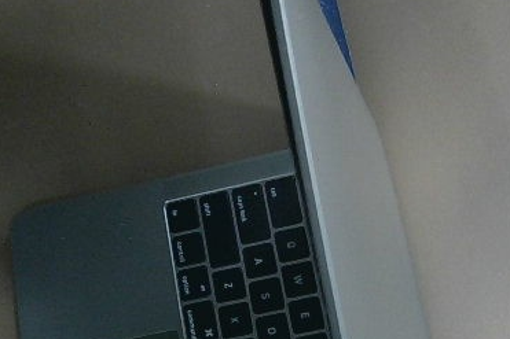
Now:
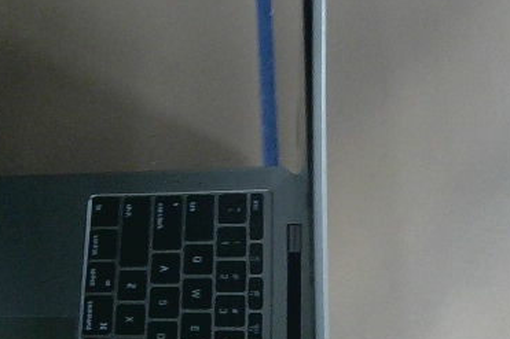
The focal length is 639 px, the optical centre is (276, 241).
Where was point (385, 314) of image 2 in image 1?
[502, 195]
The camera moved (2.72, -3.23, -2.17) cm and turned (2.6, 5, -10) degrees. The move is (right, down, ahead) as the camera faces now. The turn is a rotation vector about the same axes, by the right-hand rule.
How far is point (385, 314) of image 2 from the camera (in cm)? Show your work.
Match in image 1: (502, 195)
Lens distortion: small
With the camera's turn undone = (502, 195) rotated by (-2.6, -5, 10) degrees = (443, 259)
Parallax in x = 443 − 385 = 58 px
Pixels from centre = 443 − 276 = 167 px
Depth = (focal length × move right − pixels from centre × move ahead) / parallax = (639 × 2.72 − 167 × (-2.17)) / 58 = (1738.08 − (-362.39)) / 58 = 2100.47 / 58 = 36.2 cm
